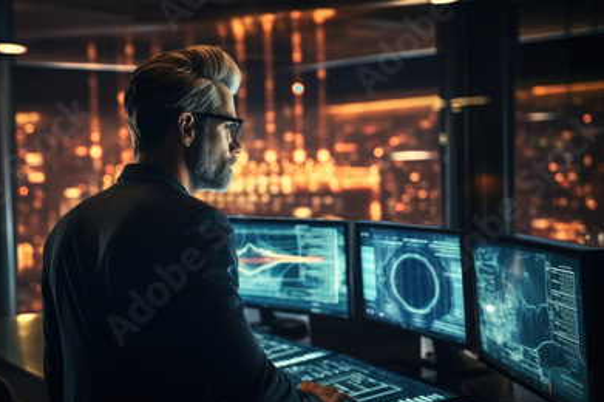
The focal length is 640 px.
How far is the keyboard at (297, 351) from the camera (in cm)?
222.3
